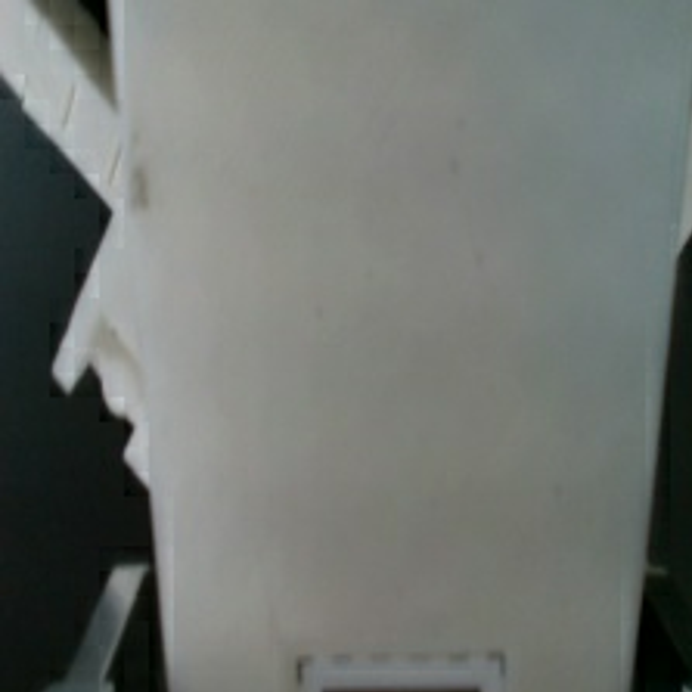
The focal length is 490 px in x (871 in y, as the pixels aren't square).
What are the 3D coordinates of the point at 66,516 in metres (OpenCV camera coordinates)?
(-0.148, 0.051, 0.262)

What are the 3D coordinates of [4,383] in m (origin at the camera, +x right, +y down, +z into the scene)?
(-0.168, 0.010, 0.244)

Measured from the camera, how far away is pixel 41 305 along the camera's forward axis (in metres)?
0.234

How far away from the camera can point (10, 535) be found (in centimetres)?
26.7

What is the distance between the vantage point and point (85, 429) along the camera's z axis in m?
0.250

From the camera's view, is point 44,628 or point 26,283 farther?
point 44,628

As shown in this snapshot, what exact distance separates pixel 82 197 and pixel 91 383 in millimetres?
52

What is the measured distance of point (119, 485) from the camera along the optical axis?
0.257m

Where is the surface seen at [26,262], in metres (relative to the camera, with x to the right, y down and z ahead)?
(-0.148, -0.022, 0.229)

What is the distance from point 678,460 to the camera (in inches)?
9.25

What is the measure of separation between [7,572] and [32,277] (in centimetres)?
10.6

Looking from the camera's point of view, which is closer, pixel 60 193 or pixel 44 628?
pixel 60 193

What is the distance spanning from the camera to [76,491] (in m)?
0.259

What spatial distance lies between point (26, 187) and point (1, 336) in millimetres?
46

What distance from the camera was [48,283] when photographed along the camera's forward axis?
0.231 metres

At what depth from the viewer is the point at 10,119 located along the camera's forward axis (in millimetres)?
215

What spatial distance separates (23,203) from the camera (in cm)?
22.3

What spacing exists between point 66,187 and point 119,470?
8.3 centimetres

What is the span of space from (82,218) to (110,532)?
0.097 m
